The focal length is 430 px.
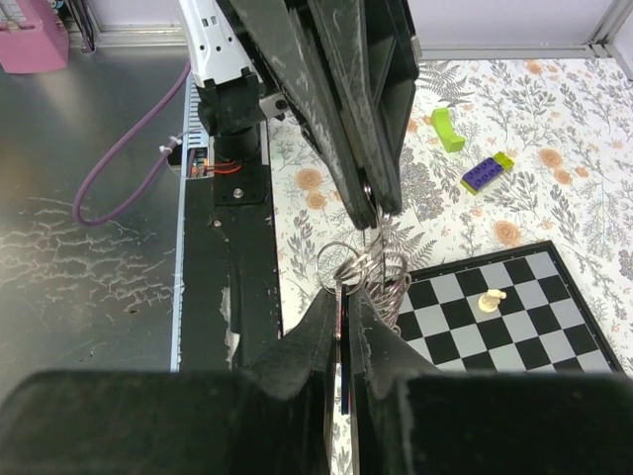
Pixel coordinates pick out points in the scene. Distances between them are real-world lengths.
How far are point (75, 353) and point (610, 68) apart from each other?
1.018 metres

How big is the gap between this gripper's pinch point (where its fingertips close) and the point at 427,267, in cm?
43.1

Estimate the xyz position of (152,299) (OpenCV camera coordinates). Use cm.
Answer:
(-20.2, 7.7, 54.3)

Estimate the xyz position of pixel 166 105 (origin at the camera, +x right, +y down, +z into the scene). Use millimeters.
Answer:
(-240, -213, 707)

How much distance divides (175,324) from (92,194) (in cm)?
23.5

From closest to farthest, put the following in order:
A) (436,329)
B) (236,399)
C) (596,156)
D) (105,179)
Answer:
(236,399) → (436,329) → (105,179) → (596,156)

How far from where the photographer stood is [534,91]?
758 mm

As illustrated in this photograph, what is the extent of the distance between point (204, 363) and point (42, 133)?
44.6 centimetres

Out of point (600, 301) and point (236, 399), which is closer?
point (236, 399)

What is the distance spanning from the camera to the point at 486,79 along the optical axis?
76.9cm

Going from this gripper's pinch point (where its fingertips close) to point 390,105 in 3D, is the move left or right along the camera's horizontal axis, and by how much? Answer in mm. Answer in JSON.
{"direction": "right", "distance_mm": 22}

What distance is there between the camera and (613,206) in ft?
2.093

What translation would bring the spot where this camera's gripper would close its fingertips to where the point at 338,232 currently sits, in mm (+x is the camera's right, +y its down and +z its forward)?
(23, -27, 452)

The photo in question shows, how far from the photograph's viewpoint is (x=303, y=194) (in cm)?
63.0

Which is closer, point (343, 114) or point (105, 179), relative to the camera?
point (343, 114)

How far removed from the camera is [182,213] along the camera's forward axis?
0.606 m

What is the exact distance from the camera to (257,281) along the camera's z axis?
0.559 m

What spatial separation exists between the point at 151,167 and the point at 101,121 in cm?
12.9

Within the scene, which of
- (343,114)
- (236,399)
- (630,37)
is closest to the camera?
(236,399)

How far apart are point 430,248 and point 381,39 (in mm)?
449

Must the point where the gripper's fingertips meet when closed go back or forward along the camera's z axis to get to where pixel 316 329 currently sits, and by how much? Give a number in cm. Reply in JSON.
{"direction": "back", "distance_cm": 4.5}

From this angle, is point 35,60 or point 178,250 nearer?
point 178,250

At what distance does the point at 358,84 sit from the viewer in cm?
14.1

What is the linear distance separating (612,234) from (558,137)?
0.194 metres

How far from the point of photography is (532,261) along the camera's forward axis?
565mm

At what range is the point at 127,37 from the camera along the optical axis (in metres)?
0.782

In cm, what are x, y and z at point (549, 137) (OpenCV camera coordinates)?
(39.9, -17.2, 70.5)
